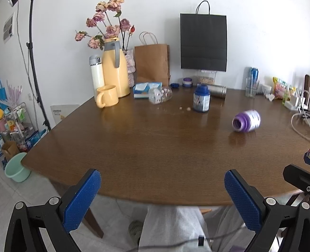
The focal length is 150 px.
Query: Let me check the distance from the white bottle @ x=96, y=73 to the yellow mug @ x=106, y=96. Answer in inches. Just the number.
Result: 5.3
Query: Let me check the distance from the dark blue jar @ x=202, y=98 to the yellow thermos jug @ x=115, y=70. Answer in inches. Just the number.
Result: 16.5
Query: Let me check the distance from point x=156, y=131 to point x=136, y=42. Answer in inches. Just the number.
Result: 26.6
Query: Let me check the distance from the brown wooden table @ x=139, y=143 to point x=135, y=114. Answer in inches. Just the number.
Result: 7.0
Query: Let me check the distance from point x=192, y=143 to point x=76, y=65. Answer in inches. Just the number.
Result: 41.0
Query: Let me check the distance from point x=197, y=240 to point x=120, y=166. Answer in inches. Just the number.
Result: 9.6
